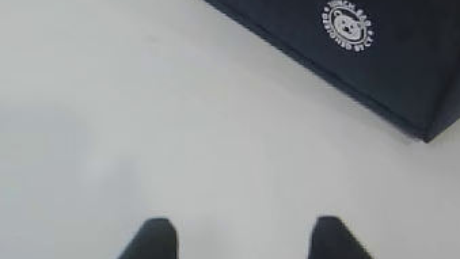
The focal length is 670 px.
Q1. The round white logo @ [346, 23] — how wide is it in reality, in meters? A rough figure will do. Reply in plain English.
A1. The physical width of the round white logo @ [346, 23] comes out to 0.03 m.

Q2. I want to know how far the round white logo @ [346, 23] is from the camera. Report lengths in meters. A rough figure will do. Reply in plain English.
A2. In this image, the depth of the round white logo @ [346, 23] is roughly 0.37 m.

